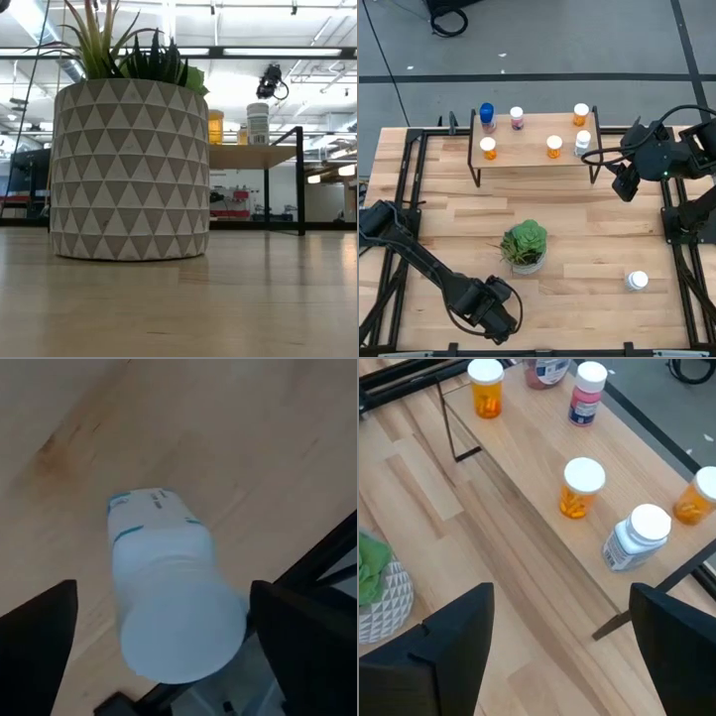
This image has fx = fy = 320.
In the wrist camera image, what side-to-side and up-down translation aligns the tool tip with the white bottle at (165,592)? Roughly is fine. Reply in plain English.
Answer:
Lining up the fingers on the white bottle at (165,592) means moving them 0.00 meters left and 0.01 meters up.
